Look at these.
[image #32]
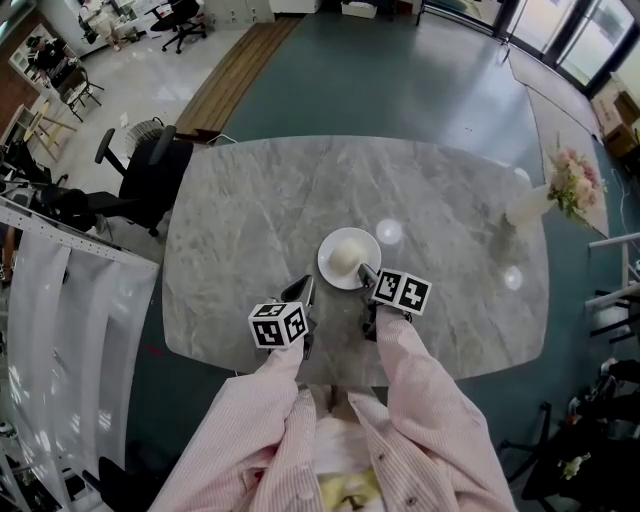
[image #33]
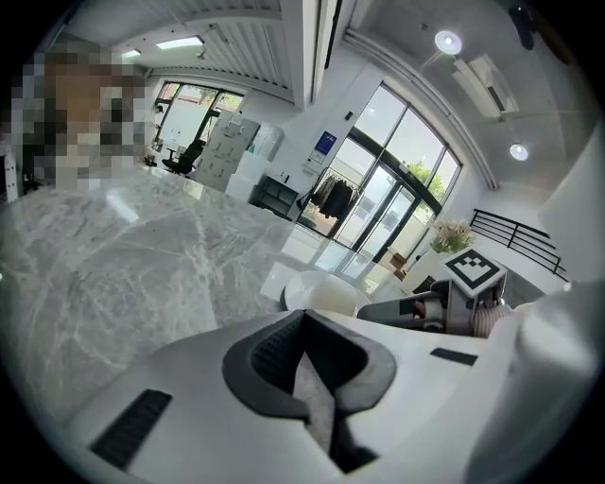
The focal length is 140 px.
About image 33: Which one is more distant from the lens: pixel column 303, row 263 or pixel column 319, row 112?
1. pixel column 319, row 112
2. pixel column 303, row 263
1. pixel column 319, row 112
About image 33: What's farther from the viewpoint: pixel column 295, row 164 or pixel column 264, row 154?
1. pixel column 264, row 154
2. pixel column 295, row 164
2. pixel column 295, row 164
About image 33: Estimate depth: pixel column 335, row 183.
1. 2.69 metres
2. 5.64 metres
1. 2.69 metres
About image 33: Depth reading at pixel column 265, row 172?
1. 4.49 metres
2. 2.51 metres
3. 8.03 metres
2. 2.51 metres
